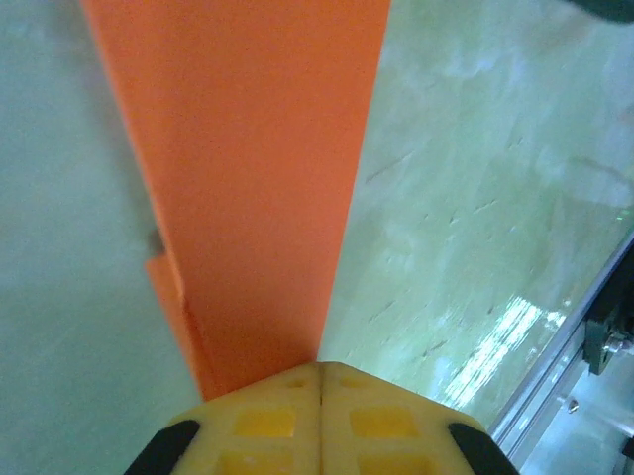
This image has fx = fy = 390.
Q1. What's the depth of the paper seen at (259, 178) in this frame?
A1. around 68 mm

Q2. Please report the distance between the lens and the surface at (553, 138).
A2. around 139 mm

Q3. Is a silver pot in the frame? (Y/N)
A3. N

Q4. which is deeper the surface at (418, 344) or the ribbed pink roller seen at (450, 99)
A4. No ribbed pink roller in view, so I can't say.

